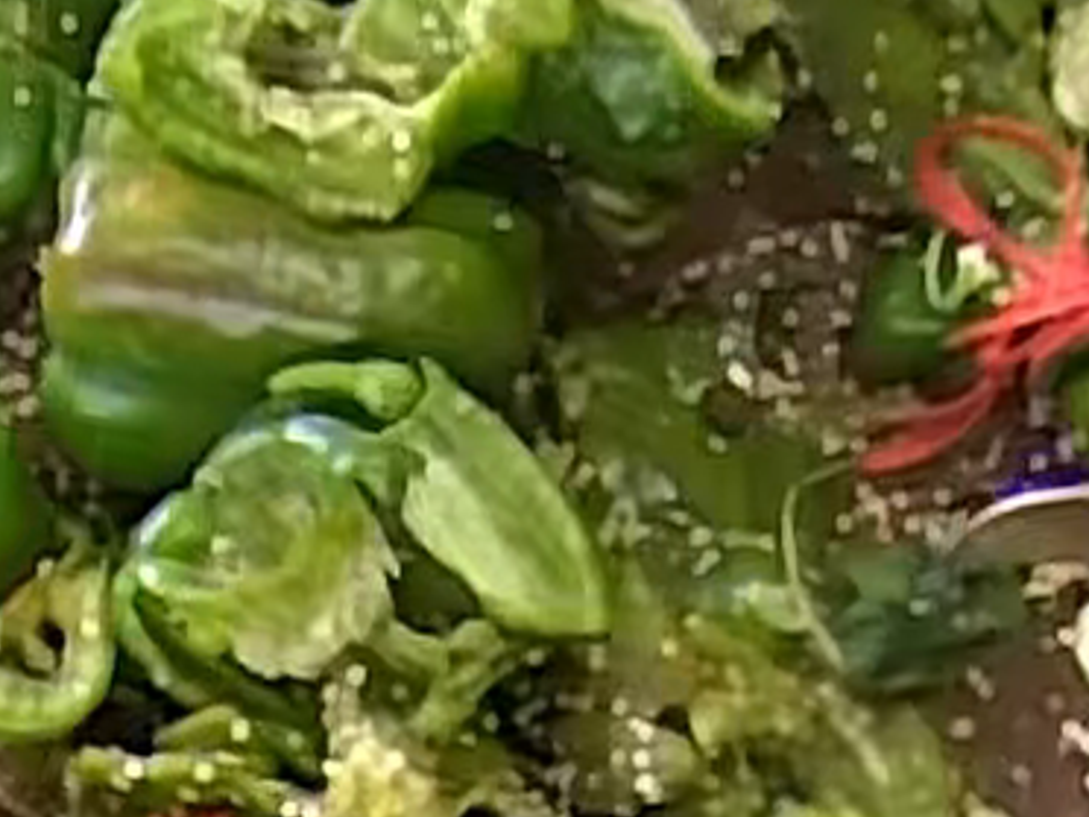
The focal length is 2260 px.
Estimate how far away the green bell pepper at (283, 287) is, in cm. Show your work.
Edge pixels: (40, 300), (539, 300)
Actual size ≈ 11.9 cm
Size in pixels = 539 - 40 = 499 px
Distance from the camera = focal length × actual size / size in pixels = 2260 × 11.9 / 499 = 53.9 cm
